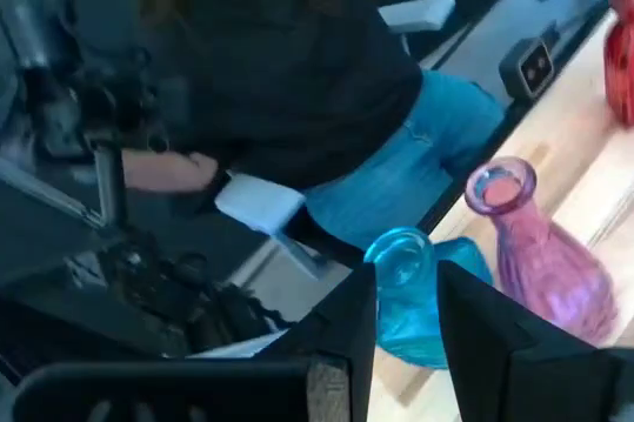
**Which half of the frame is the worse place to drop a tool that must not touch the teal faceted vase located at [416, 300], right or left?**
Right.

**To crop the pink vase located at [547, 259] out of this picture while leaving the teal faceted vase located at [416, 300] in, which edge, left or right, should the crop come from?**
Right.

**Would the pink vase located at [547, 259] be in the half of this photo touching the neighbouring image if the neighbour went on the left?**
No.

